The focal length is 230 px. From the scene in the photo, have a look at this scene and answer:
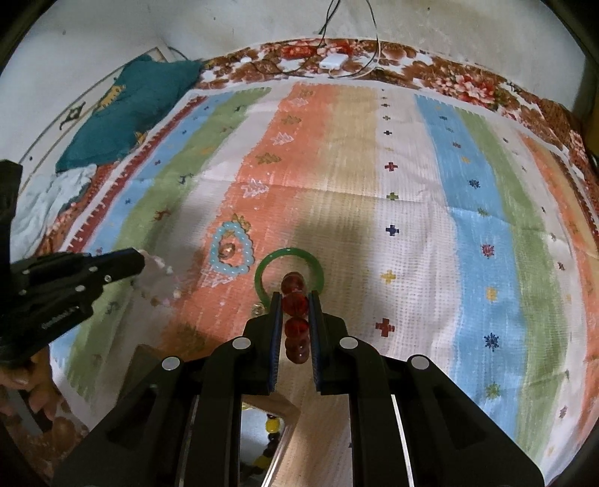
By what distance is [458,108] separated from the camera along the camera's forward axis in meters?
0.412

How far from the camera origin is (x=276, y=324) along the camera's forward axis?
0.092 m

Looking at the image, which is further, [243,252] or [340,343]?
[243,252]

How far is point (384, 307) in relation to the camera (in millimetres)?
210

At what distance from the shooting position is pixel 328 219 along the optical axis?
0.275 metres

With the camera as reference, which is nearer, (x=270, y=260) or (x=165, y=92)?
(x=270, y=260)

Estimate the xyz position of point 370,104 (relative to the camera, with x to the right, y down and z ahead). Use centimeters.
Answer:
(16.0, -31.3, 42.3)

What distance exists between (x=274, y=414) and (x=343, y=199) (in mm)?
248

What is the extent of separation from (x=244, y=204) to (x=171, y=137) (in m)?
0.361

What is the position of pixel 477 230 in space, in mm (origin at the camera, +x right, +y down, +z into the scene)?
(236, -20, 236)

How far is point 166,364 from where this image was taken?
0.061 metres

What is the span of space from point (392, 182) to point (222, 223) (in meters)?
0.237

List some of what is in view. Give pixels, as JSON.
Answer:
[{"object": "pale pink bead bracelet", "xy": [159, 279]}]

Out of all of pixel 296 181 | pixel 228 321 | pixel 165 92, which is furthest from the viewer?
pixel 165 92

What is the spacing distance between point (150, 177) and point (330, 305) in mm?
418

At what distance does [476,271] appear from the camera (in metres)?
0.211

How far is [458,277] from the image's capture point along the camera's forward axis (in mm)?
209

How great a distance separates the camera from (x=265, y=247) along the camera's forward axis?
0.264m
